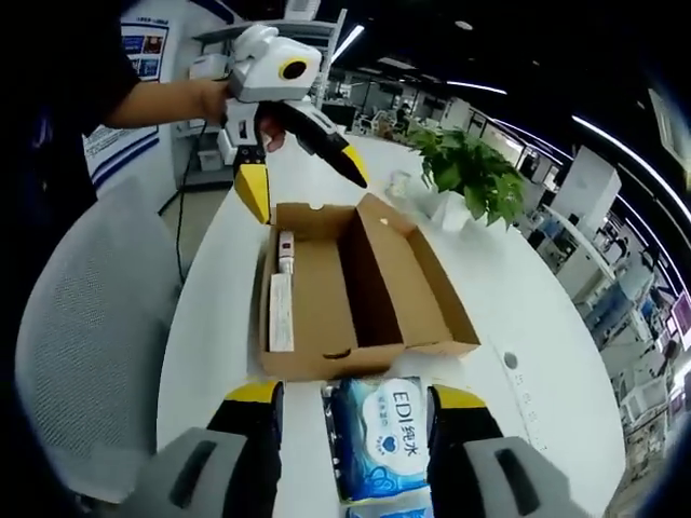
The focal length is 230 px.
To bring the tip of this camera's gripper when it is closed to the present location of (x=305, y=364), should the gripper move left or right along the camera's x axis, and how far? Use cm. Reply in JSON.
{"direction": "left", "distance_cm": 6.5}

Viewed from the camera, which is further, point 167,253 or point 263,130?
point 167,253

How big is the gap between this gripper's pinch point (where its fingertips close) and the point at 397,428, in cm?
11.7

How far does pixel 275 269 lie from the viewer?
0.367 metres

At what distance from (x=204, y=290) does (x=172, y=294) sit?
2.80 inches

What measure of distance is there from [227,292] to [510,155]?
22.031 feet

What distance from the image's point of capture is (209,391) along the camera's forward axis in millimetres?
223

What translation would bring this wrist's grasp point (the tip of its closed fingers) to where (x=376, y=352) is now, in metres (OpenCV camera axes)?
(0.011, 0.022, 0.107)

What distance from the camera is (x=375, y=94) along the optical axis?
177.00 inches

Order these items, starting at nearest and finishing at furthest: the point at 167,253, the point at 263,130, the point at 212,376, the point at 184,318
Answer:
1. the point at 263,130
2. the point at 212,376
3. the point at 184,318
4. the point at 167,253

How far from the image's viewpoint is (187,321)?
0.277m

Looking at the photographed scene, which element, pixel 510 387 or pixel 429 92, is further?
pixel 429 92

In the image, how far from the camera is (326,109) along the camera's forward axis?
2.001 meters

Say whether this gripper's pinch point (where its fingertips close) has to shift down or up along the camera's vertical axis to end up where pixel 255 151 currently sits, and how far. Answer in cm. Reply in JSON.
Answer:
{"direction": "up", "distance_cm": 15.6}

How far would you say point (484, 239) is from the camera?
686mm

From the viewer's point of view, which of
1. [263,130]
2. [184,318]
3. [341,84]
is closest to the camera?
[263,130]

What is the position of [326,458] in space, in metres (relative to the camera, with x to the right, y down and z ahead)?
(-0.034, 0.209, 0.206)

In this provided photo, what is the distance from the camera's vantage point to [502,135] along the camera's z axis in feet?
13.610

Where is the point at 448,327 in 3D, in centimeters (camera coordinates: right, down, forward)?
(15.9, 8.2, 36.3)

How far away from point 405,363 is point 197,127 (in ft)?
8.537

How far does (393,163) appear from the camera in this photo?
1.053 metres

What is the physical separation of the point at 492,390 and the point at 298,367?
322mm

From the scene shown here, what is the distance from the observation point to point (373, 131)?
14.380 ft

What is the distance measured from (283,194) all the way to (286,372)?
0.503 m

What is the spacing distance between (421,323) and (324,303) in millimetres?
154

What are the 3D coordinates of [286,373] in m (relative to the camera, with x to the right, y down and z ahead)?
(-0.080, 0.109, 0.240)

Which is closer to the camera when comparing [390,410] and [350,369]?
[390,410]
